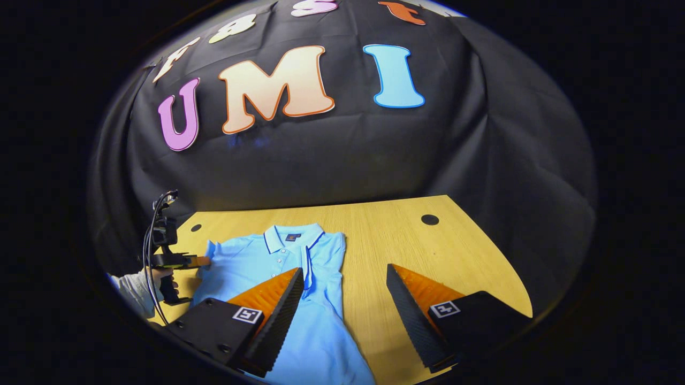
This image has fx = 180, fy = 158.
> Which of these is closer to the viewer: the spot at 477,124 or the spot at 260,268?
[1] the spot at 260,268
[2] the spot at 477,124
1
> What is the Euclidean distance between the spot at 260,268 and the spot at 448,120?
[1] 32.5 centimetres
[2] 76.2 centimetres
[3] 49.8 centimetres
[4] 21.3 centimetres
2
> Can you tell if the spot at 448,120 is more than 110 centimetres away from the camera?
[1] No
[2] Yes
1
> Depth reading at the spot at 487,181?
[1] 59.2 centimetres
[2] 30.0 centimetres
1
